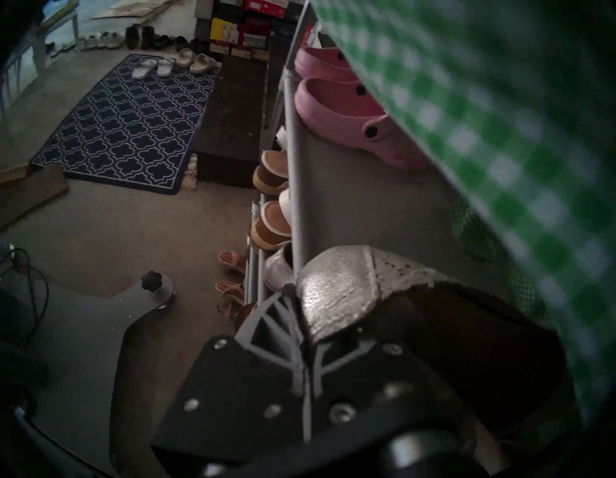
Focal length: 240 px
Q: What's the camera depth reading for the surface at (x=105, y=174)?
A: 88.0cm
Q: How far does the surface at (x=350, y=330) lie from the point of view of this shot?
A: 8.7cm
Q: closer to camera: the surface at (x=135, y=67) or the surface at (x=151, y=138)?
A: The surface at (x=151, y=138)
